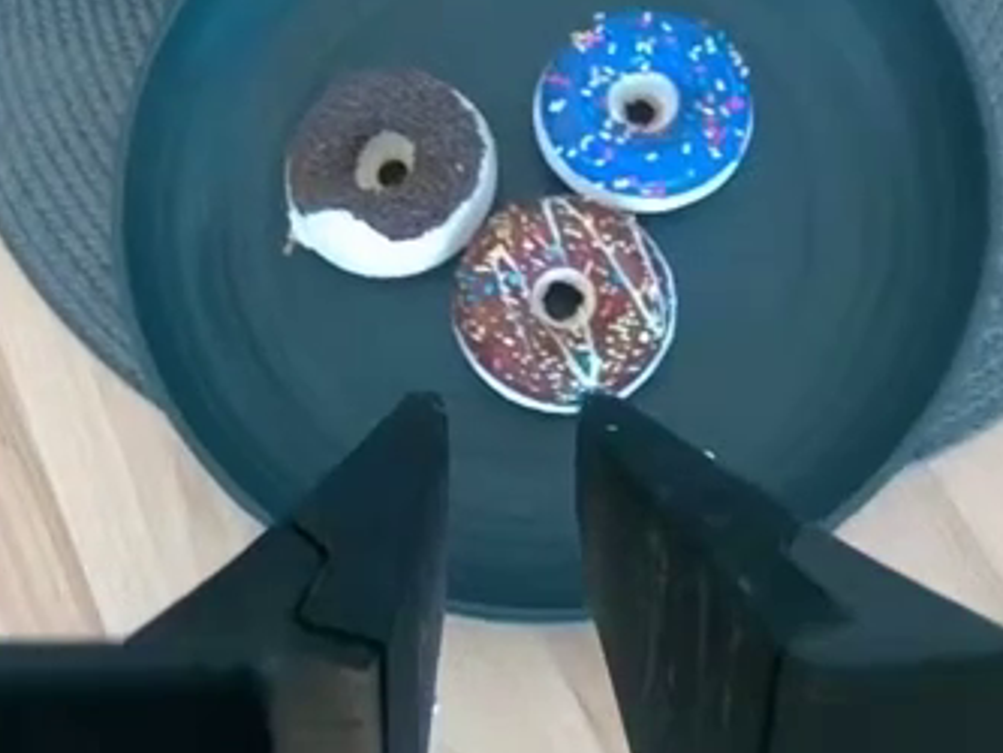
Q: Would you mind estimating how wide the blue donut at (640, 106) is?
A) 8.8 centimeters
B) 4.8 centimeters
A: B
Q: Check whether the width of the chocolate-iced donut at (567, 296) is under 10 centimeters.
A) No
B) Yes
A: B
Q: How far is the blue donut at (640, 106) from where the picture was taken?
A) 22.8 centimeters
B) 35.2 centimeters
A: A
